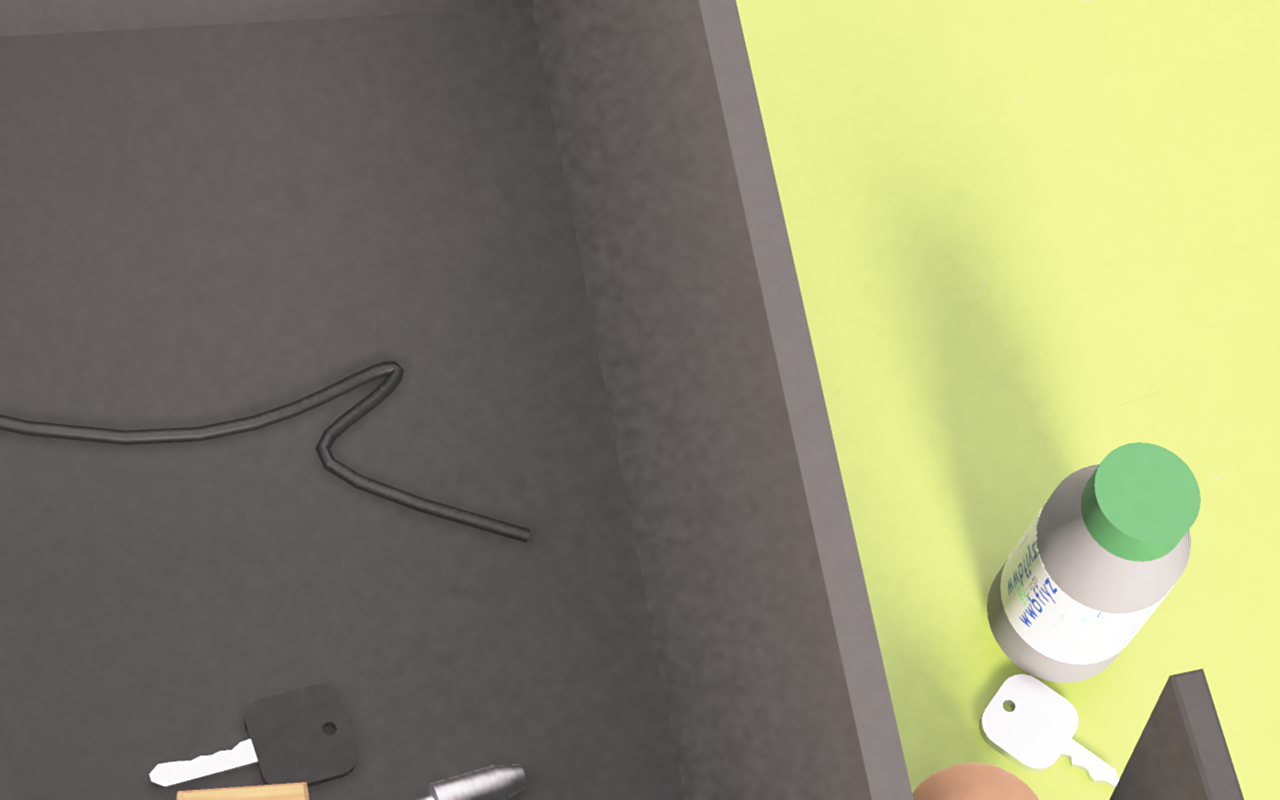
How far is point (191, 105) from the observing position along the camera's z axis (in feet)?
3.43

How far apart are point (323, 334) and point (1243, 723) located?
291mm

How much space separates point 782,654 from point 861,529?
16.4 centimetres

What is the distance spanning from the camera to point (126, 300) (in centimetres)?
101.3

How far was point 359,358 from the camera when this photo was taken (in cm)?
101.8

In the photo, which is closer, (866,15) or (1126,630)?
(1126,630)

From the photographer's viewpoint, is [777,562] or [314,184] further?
[314,184]

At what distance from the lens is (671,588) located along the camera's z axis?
971 millimetres

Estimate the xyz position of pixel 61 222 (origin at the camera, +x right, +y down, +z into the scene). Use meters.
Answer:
(-0.169, -0.052, 1.020)

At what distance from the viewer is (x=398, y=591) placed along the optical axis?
3.241 feet

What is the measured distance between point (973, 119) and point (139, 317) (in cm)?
27.2

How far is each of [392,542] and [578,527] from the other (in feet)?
0.18

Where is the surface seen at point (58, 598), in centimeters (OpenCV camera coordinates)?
(-16.1, 5.5, 96.8)

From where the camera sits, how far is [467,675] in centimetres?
98.0

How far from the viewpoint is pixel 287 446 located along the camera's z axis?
3.286 ft

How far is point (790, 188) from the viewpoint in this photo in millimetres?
1074

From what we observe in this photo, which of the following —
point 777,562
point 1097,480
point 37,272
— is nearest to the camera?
point 777,562
